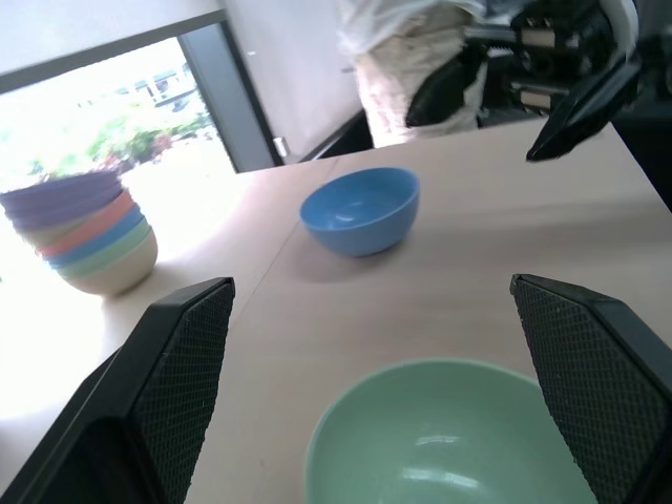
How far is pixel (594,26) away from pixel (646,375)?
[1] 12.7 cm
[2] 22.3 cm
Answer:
2
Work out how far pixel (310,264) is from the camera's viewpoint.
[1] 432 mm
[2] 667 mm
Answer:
1
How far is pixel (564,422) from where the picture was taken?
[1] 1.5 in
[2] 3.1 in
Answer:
2
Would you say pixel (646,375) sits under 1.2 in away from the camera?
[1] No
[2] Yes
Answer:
1
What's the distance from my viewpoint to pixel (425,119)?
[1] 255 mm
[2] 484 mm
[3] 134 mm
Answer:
1
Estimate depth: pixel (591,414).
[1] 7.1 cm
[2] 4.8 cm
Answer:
1
